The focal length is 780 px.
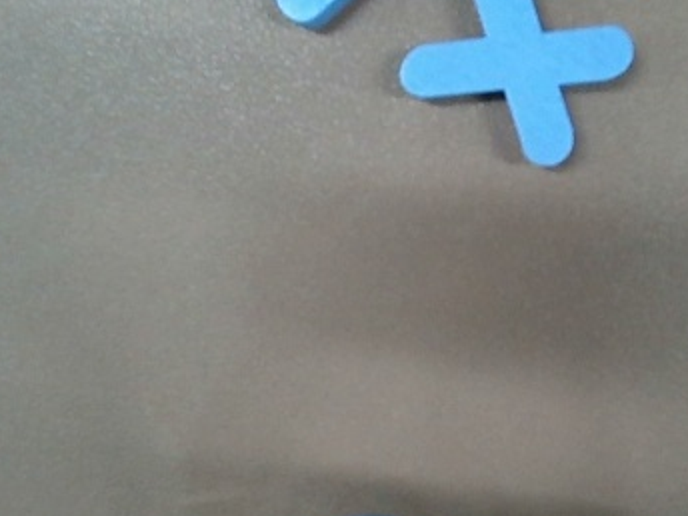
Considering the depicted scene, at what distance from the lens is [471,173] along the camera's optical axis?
0.450 feet

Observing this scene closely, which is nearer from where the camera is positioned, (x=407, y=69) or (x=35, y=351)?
(x=407, y=69)

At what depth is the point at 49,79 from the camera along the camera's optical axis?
148 millimetres

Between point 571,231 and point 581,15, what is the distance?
37 millimetres

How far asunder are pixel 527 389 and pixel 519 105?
5.2 centimetres

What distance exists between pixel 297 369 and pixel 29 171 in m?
0.062

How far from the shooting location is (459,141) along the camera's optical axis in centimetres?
13.7

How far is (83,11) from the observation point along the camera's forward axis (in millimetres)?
145

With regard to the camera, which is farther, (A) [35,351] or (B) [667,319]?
(A) [35,351]

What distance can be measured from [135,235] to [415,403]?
0.061m

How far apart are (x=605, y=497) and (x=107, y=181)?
0.110m

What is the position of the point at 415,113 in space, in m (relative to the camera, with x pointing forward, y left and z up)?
(0.137, -0.013, 0.025)

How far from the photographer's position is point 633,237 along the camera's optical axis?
0.438 feet

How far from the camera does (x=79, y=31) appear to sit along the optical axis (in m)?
0.146

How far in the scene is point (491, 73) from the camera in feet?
0.420

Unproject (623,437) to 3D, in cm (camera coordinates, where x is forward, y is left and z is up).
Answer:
(13.9, -5.2, -3.3)

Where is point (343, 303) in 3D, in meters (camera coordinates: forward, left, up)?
(0.144, 0.000, -0.008)

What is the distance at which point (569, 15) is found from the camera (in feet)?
0.429

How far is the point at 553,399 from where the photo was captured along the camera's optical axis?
140 mm

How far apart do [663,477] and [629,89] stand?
0.235 feet
